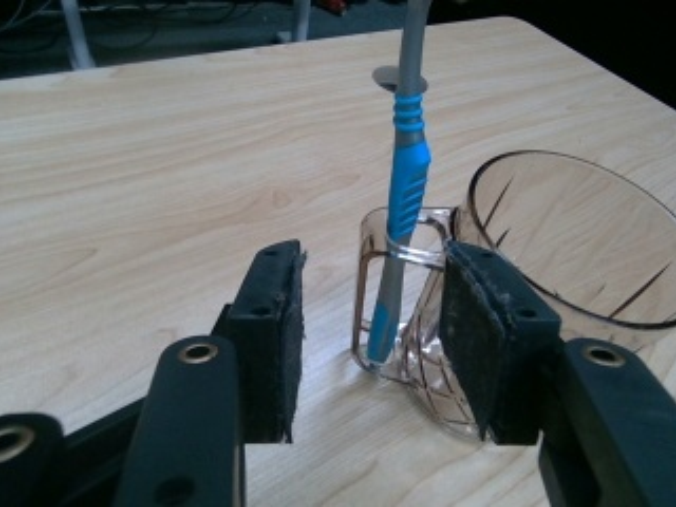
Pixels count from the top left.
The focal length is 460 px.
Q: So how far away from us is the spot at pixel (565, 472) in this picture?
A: That's 6.8 centimetres.
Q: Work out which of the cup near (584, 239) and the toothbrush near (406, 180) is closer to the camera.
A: The toothbrush is the nearer one.
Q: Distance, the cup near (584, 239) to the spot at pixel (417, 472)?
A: Around 11.7 centimetres.
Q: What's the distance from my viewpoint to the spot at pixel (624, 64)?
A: Estimated at 58.0 centimetres.
